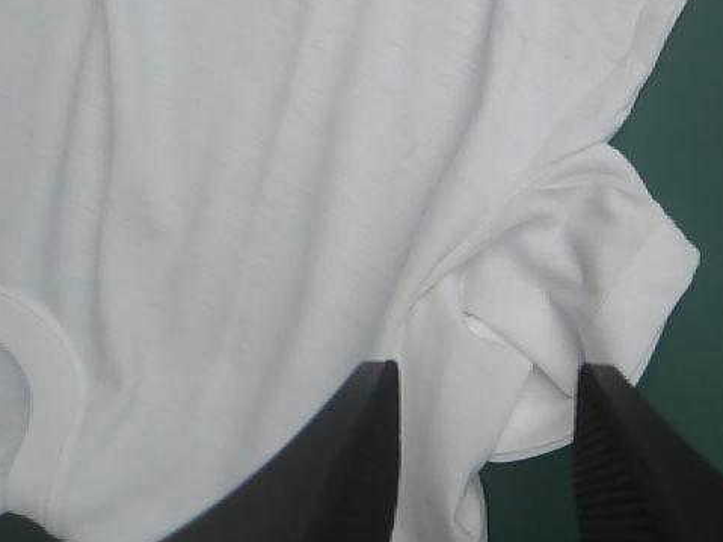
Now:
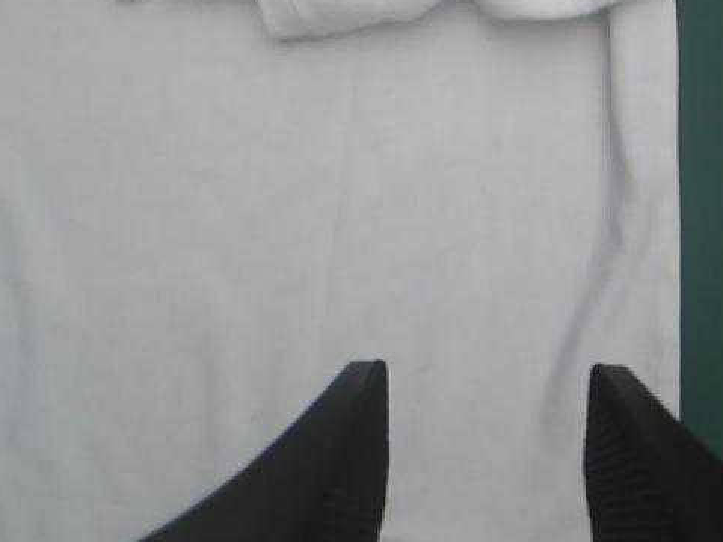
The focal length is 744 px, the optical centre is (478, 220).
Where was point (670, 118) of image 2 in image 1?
out of view
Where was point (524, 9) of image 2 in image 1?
out of view
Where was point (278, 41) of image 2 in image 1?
out of view
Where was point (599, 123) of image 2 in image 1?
out of view
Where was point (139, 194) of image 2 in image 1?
out of view
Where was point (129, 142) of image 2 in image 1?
out of view
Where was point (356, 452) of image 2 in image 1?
on the gripper
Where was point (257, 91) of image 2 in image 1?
out of view
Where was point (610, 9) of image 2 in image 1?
out of view
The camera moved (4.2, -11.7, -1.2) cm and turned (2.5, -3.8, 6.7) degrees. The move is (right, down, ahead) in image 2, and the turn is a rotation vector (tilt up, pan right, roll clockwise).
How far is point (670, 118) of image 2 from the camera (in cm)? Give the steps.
Match in image 1: out of view, so can't triangulate
Depth by eye ≈ 32.5 cm
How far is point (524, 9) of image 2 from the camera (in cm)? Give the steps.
Match in image 1: out of view, so can't triangulate
Depth by eye ≈ 33.5 cm
